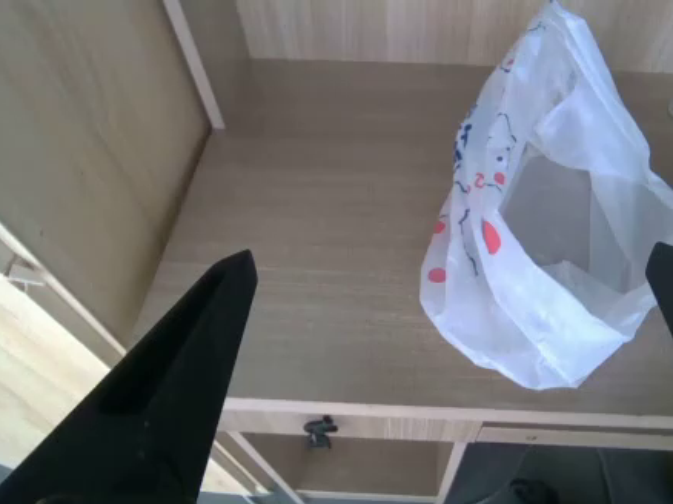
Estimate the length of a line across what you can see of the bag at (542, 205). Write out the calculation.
Physical size ≈ 23.0 cm
Edge pixels: (459, 128), (651, 306)
Apparent size = √((651 - 459)² + (306 - 128)²) = 262 px
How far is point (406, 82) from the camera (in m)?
0.650
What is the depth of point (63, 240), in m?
0.389
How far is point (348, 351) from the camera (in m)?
0.440
